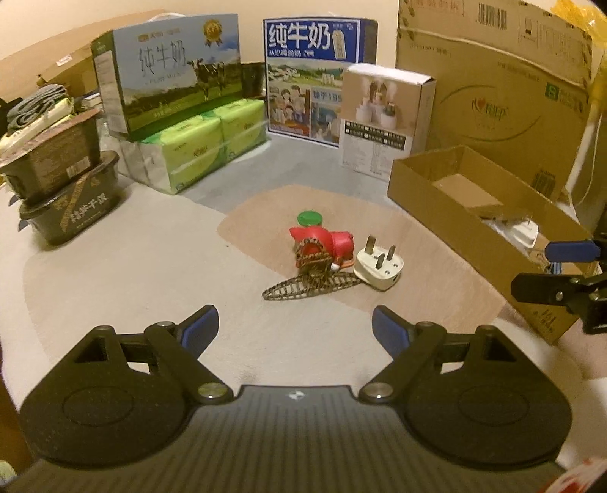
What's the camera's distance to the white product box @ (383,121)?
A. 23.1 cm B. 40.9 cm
B
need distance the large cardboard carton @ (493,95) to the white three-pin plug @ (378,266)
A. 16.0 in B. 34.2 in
A
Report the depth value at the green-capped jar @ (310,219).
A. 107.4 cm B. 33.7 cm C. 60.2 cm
B
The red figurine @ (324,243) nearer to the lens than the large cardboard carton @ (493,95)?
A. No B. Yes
B
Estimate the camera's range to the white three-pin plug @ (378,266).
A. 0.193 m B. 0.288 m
B
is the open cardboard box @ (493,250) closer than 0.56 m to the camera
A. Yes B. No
A
